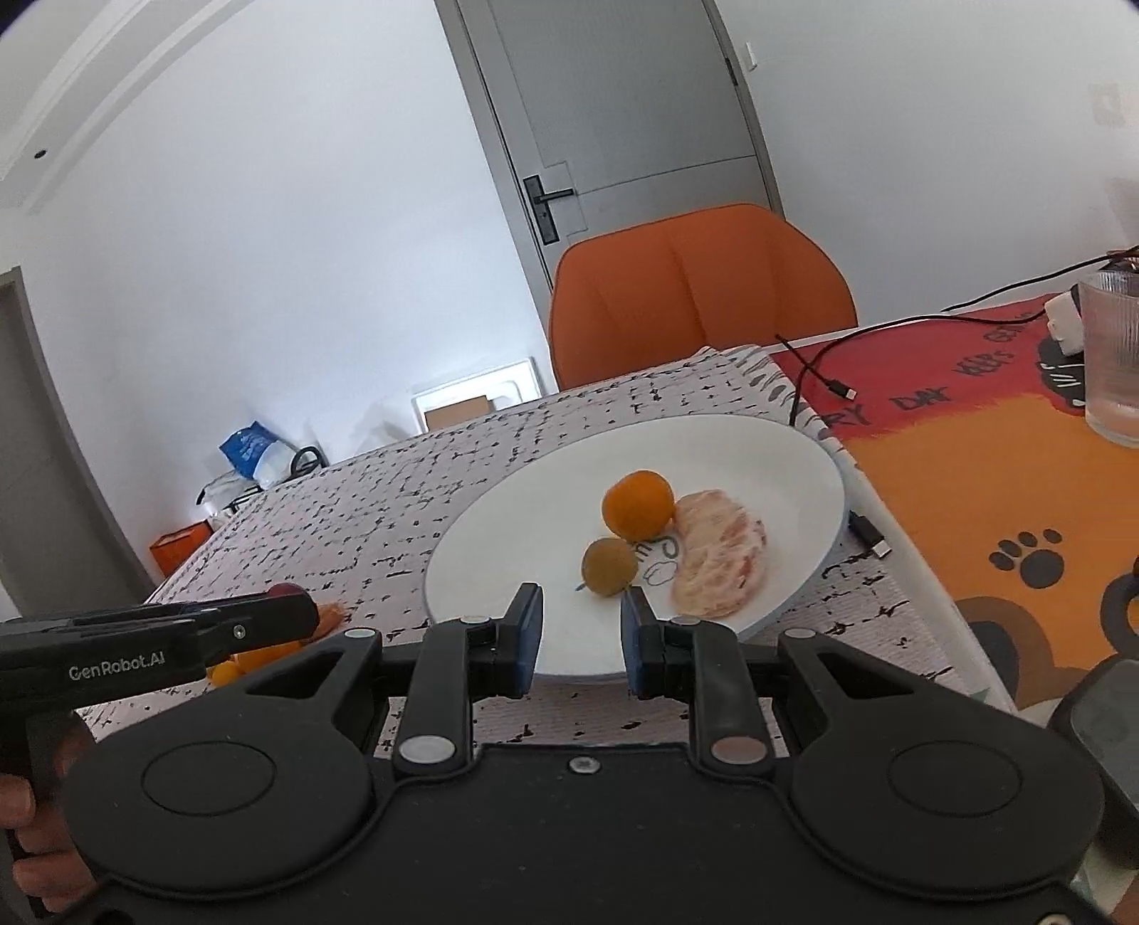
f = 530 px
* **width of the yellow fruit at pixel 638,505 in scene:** 36 millimetres
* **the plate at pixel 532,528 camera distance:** 303 millimetres
